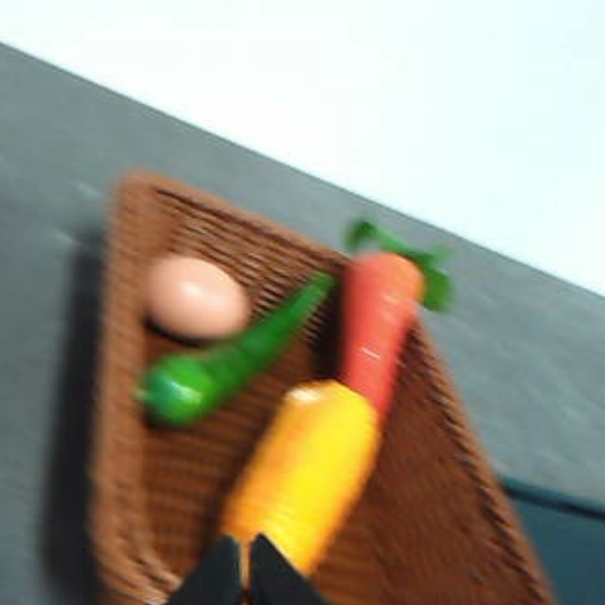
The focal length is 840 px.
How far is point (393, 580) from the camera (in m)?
0.388
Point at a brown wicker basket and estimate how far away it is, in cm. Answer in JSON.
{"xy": [472, 567], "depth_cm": 36.7}
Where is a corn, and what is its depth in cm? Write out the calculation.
Pixel: (306, 476)
Edges: (257, 445), (354, 499)
Size in pixels = √((354 - 257)² + (499 - 445)²) = 111 px
Actual size ≈ 4.7 cm
Distance = focal length · actual size / size in pixels = 840 · 4.7 / 111 = 35.6 cm
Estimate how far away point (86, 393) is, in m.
0.404
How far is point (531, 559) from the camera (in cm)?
35.8
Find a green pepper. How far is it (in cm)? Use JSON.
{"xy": [222, 365], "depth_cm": 39.9}
